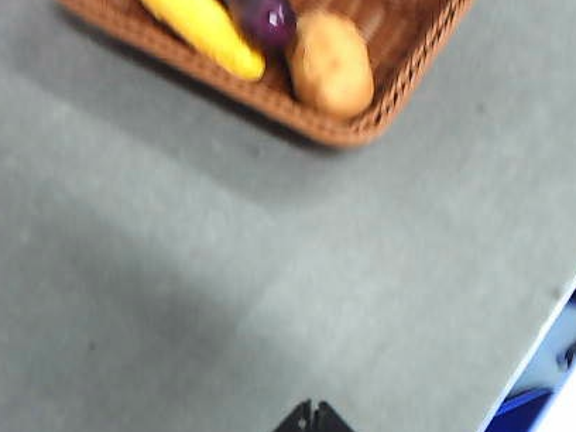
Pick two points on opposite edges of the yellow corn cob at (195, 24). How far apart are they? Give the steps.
Physical size ≈ 3.8 cm
Endpoints: (182, 37), (219, 4)
Size in the image = √((219 − 182)² + (37 − 4)²) = 50 px
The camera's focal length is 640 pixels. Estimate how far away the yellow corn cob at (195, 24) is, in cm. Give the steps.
Depth = focal length × physical size / size in the image = 640 × 3.8 / 50 = 48.6 cm
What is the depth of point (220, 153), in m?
0.506
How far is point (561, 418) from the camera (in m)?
0.425
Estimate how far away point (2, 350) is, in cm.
46.0
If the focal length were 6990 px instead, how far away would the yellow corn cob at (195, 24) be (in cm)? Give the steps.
Depth = focal length × physical size / size in the image = 6990 × 3.8 / 50 = 531.2 cm
